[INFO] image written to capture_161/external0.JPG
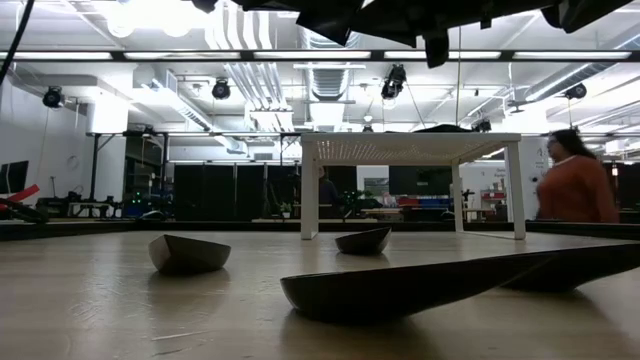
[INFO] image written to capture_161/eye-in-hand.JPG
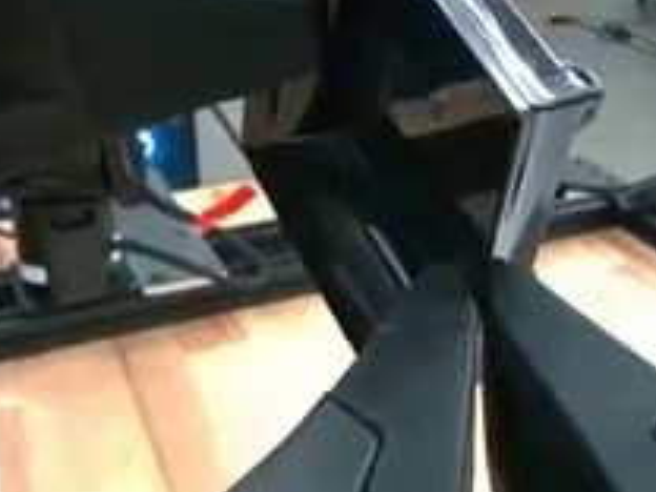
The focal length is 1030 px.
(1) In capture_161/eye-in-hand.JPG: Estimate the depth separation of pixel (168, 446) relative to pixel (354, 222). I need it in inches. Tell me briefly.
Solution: Roughly 14.7 inches.
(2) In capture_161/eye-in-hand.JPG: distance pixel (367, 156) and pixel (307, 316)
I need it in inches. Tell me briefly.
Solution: Just about 19.1 inches.
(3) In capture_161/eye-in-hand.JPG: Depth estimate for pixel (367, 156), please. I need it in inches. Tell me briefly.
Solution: Pixel (367, 156) sits about 5.0 inches away.
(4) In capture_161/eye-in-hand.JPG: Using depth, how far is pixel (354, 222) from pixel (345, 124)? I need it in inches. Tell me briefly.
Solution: Around 0.5 inches.
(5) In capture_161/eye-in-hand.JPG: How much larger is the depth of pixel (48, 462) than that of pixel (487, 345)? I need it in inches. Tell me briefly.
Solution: Estimated 16.1 inches.
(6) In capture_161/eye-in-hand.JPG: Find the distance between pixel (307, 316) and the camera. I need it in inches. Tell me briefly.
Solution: Maybe 24.0 inches.
